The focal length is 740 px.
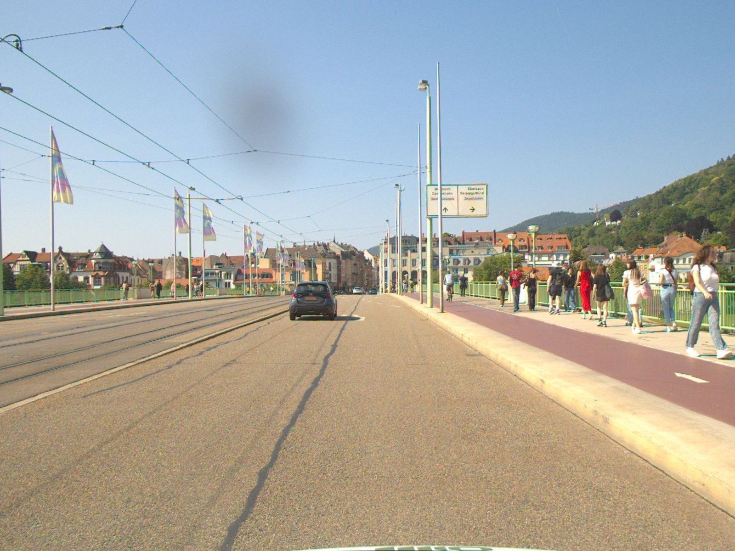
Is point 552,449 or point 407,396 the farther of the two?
point 407,396

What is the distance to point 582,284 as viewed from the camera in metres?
22.4

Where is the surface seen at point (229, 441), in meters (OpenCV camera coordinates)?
(-1.28, 1.46, 6.94)

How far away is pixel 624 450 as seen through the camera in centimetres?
640

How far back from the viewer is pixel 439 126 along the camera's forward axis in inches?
1213

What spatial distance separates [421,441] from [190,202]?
71097 millimetres

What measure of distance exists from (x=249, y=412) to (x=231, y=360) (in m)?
5.45

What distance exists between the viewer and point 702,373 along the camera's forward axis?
9612 mm

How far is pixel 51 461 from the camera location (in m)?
6.22

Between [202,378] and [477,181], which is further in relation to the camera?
[477,181]

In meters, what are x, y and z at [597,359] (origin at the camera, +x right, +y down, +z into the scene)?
(3.56, 1.24, 11.38)

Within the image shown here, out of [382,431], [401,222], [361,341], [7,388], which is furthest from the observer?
[401,222]

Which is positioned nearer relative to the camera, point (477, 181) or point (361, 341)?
point (361, 341)

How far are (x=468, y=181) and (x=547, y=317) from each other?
15156 millimetres

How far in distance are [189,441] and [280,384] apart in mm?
3632

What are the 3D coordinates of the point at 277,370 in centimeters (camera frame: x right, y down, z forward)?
(-145, 147, 1207)

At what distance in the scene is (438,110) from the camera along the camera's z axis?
3070 centimetres

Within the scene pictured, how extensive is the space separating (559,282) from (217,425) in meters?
19.6

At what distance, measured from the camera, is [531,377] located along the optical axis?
1106 centimetres

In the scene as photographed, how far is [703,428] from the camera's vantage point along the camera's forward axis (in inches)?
252

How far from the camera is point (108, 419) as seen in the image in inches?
316

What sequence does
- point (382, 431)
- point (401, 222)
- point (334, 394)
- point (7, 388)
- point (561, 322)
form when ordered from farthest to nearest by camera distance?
1. point (401, 222)
2. point (561, 322)
3. point (7, 388)
4. point (334, 394)
5. point (382, 431)

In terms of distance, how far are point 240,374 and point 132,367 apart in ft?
7.04
